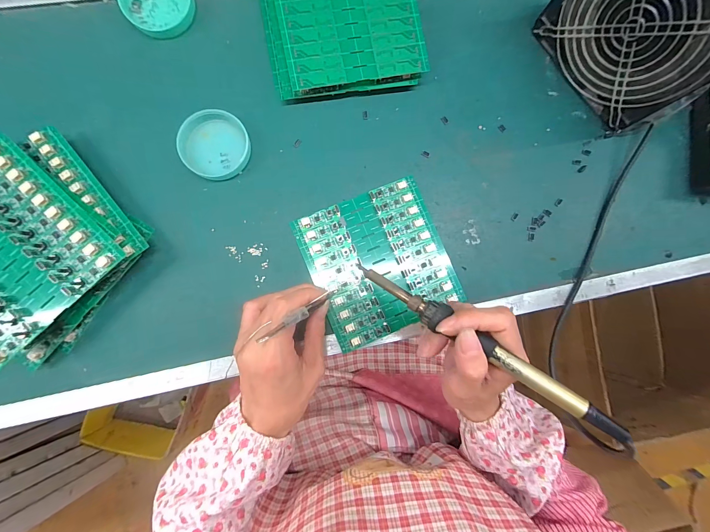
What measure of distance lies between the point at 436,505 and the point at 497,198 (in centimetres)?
28.8

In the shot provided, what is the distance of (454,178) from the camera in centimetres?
32.4

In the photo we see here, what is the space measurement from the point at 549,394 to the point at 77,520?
1.422 meters

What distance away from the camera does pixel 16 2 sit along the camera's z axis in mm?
301

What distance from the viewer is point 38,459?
0.734 meters

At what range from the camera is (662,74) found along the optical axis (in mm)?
271

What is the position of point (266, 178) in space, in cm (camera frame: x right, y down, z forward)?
(-8.8, -8.8, 30.9)

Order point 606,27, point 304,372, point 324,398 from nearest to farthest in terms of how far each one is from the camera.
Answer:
1. point 304,372
2. point 606,27
3. point 324,398

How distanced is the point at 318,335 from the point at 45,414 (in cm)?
37.3

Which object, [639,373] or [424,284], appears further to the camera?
[639,373]

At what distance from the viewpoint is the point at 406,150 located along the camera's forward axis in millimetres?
321

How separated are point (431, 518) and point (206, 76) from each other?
17.42 inches

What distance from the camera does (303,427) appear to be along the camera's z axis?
387 mm

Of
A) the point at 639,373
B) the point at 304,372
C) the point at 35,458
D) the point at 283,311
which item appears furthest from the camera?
the point at 639,373

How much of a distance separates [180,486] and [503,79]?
511mm

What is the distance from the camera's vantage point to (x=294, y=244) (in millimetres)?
305

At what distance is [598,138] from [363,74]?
26.6 cm

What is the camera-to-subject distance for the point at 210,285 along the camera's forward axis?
0.297 m

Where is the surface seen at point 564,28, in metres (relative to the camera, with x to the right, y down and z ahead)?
(0.210, -0.239, 0.308)

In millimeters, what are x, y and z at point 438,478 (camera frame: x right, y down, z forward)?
(73, 186, 267)

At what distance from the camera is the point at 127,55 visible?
305 millimetres

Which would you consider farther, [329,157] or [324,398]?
[324,398]

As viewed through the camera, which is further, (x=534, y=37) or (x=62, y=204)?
(x=534, y=37)
